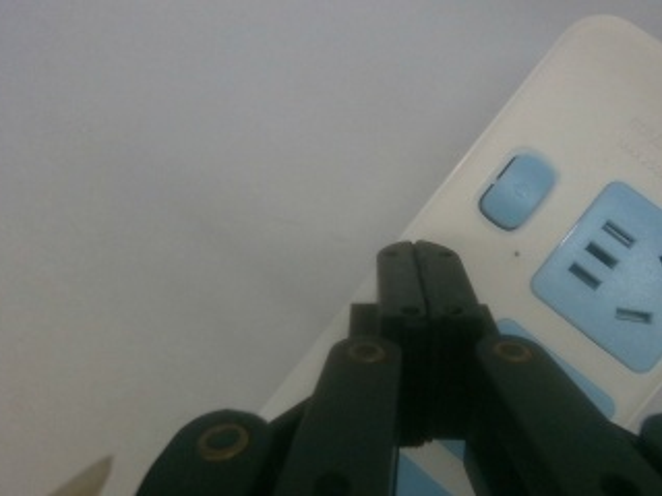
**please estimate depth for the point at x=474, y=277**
11 cm.

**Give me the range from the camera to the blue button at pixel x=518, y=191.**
11 cm.

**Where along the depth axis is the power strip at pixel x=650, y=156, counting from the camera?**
10 cm.

